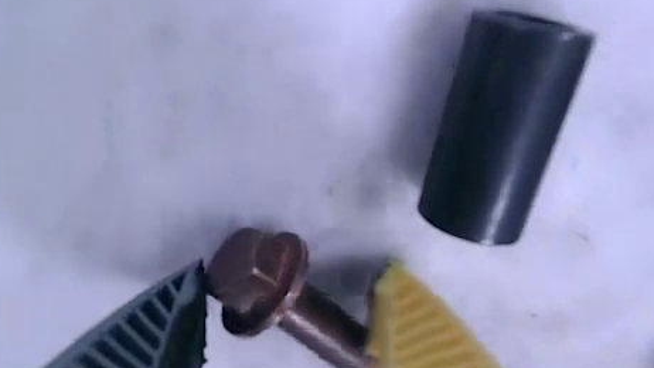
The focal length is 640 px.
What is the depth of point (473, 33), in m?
0.10
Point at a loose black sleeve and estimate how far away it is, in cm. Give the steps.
Pixel: (504, 126)
Edges: (468, 240), (534, 18)
Span in the image = √((534 − 468)² + (240 − 18)²) = 232 px
Real span ≈ 3.7 cm
Depth = focal length × real span / span in the image = 640 × 3.7 / 232 = 10.2 cm
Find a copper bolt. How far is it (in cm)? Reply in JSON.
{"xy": [279, 302], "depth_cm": 11.0}
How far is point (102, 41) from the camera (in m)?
0.11
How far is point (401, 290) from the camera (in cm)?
11.4
